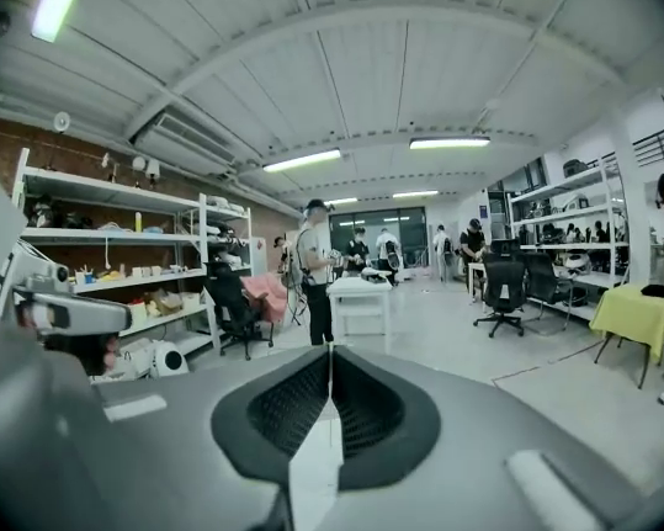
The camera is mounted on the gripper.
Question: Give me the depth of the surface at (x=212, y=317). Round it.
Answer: The surface at (x=212, y=317) is at a depth of 2.3 metres.

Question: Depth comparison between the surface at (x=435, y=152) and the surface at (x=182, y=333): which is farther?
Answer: Of the surface at (x=435, y=152) and the surface at (x=182, y=333), the one sitting further away is the surface at (x=435, y=152).

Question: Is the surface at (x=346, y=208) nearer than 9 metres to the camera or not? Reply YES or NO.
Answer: YES

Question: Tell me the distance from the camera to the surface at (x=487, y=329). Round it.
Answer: The range from the camera to the surface at (x=487, y=329) is 2.0 metres.

